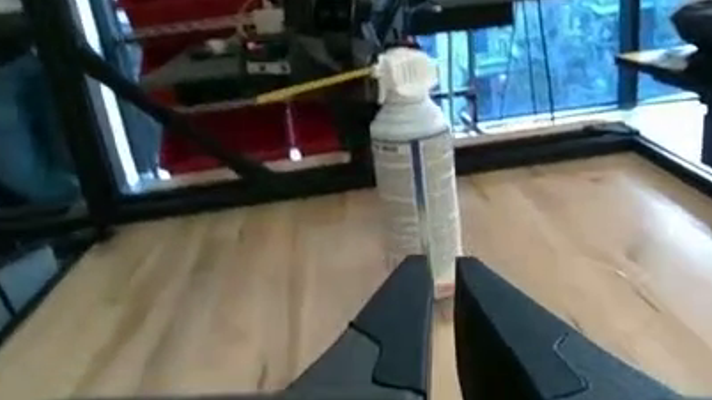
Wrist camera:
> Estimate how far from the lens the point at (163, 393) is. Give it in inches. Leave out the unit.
17.3
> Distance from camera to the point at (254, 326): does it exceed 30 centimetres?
yes
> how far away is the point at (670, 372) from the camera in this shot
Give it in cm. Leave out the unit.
37.0
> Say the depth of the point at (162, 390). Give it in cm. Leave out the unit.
44.2
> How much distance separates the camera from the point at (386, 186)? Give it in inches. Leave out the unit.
18.3
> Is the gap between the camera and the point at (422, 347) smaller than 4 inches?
yes
